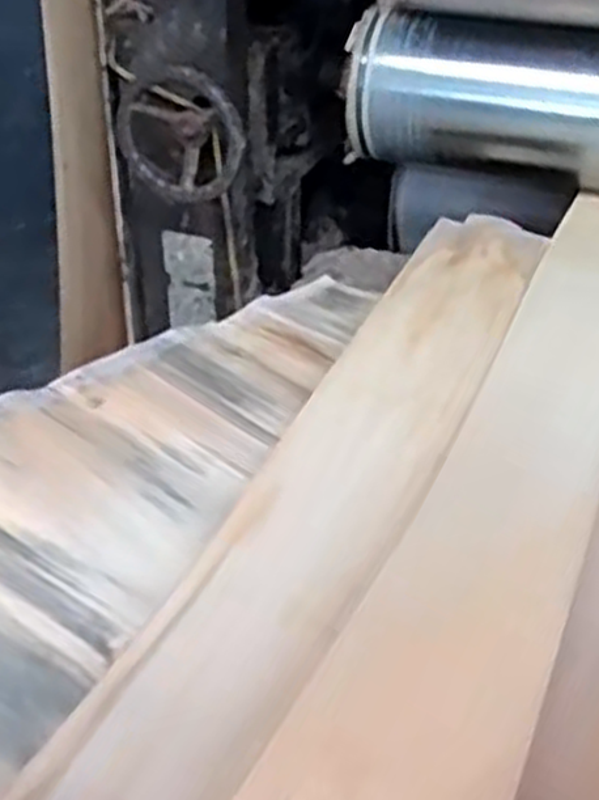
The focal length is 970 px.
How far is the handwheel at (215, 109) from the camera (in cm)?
119.1
